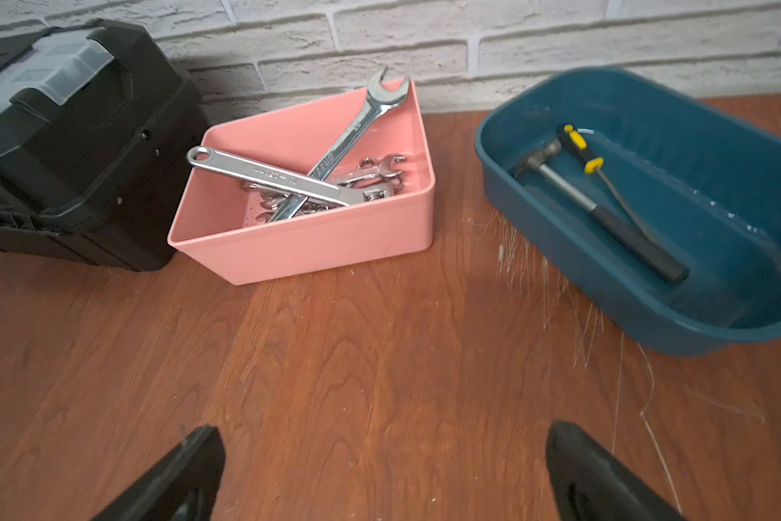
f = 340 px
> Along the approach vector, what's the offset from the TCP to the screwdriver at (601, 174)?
Roughly 26.4 centimeters ahead of the tips.
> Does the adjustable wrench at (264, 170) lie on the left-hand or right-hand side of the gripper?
Left, I think.
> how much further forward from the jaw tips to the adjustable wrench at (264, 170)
Still 29.2 centimeters.
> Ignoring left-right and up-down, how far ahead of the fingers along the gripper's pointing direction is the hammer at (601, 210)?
Approx. 22.8 centimeters.
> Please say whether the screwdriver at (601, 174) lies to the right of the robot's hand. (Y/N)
Y.
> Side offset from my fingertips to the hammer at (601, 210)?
My estimate is 18.7 centimeters right.
